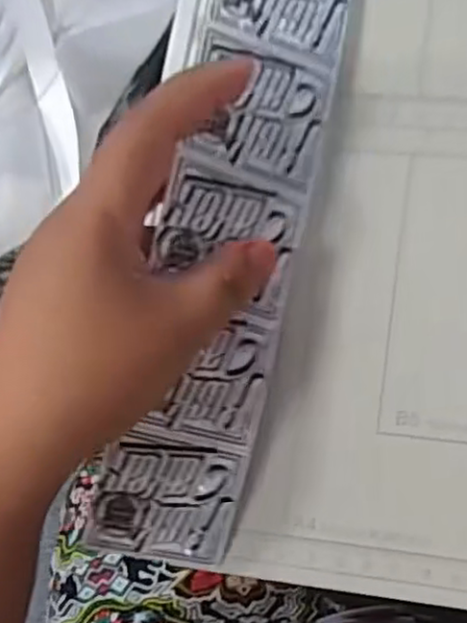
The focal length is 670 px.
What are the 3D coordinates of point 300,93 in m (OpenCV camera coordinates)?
(0.023, -0.071, 0.247)

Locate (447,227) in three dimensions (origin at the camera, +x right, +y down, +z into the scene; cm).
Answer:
(7.5, -2.7, 24.1)

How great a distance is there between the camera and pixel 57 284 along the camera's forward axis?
19.3 cm

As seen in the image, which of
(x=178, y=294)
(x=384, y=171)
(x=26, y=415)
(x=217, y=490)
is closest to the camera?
(x=26, y=415)

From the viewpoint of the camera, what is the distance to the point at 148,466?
8.72 inches

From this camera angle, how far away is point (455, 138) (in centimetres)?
24.7

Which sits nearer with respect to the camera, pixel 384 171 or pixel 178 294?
pixel 178 294

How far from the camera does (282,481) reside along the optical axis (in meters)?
0.230

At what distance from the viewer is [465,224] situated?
24.0 centimetres

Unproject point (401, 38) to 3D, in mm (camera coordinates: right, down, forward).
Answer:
(60, -93, 258)

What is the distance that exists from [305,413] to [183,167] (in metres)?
0.091

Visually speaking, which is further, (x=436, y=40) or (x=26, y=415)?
(x=436, y=40)

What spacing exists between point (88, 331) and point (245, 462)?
0.074 meters

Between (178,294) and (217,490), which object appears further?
(217,490)

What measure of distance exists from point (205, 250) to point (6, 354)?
75 millimetres

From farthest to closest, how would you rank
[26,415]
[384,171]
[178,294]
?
[384,171] → [178,294] → [26,415]

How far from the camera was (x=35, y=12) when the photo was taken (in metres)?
0.431

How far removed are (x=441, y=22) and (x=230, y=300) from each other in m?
0.128

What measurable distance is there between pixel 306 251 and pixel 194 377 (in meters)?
0.062

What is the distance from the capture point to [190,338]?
20.5 cm

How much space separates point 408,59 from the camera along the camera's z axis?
25.6 centimetres

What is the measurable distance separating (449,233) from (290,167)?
6.0 centimetres

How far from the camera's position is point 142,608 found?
1.110 feet
